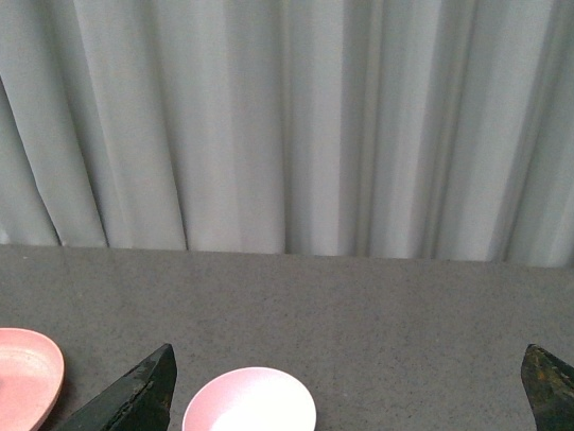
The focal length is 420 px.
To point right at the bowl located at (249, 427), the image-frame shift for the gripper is down.
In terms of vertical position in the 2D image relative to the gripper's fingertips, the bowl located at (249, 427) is further down.
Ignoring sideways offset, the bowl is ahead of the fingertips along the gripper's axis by 21.1 cm.
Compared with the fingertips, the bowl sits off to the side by 6.6 cm left.
